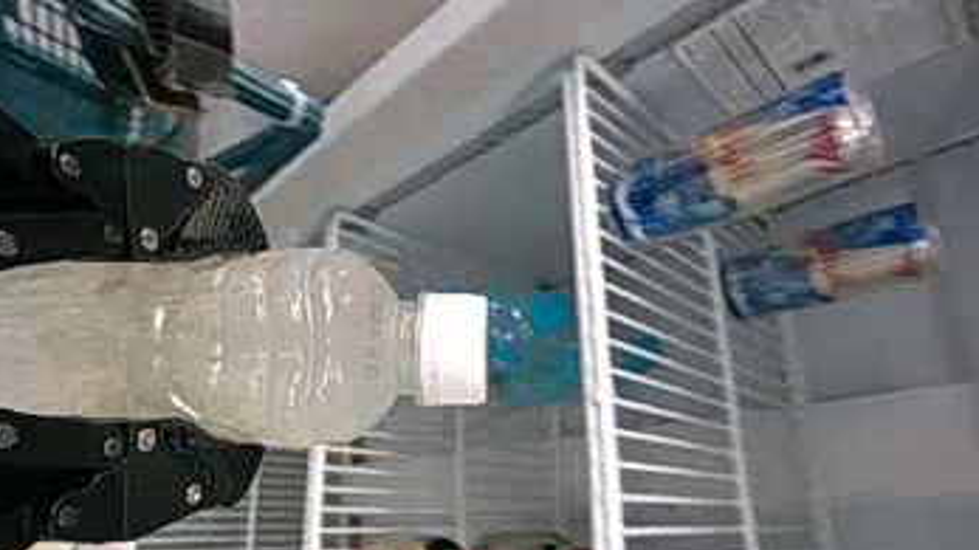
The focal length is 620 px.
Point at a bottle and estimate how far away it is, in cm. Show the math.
Location: (269, 345)
Edge pixels: (221, 260), (221, 435)
Size in pixels = 435 − 260 = 175 px
Actual size ≈ 4.3 cm
Distance = focal length × actual size ÷ size in pixels = 620 × 4.3 ÷ 175 = 15.2 cm
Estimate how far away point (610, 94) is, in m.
0.425
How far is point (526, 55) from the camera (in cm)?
40.3
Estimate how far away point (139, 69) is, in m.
0.222
